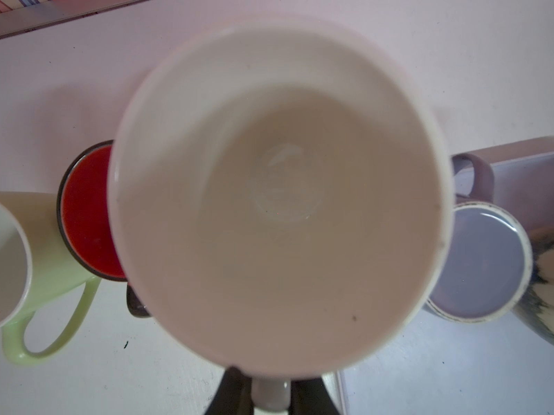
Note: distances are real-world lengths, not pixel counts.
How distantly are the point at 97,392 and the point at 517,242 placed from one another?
0.40m

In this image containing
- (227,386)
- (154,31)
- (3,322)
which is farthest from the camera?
(154,31)

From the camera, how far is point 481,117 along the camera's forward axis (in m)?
0.23

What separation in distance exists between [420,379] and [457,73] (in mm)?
289

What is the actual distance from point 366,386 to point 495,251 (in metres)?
0.18

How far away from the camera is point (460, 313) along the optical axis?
6.08 inches

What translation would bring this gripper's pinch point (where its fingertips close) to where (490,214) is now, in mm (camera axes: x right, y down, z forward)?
(137, -45, 54)

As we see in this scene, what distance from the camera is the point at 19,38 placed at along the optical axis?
9.01 inches

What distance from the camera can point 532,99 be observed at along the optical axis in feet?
0.76

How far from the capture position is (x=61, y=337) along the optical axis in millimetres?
181

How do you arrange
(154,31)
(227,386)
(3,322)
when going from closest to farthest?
(227,386)
(3,322)
(154,31)

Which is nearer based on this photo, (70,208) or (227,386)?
(227,386)

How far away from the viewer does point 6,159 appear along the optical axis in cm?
23.3

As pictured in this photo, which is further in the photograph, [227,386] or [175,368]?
[175,368]

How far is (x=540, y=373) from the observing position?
245 millimetres

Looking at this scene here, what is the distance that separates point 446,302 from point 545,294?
0.10 m

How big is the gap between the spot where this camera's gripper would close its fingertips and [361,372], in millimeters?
206

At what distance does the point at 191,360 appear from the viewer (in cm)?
24.6

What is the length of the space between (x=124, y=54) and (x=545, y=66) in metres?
0.42

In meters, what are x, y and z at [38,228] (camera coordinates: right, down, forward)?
(-0.154, 0.012, 0.144)

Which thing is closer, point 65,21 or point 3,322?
point 3,322

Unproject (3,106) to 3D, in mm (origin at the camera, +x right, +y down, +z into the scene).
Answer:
(-286, -99, 231)

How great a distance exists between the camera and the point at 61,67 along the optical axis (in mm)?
230

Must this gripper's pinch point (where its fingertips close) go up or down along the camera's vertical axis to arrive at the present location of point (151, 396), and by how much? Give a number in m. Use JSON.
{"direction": "down", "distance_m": 0.140}

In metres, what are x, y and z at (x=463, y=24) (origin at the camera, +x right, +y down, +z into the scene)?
(0.180, -0.167, 0.229)

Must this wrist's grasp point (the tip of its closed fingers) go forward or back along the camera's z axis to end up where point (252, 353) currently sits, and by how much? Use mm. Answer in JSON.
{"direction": "back", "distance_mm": 27}

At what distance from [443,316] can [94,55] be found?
0.37 meters
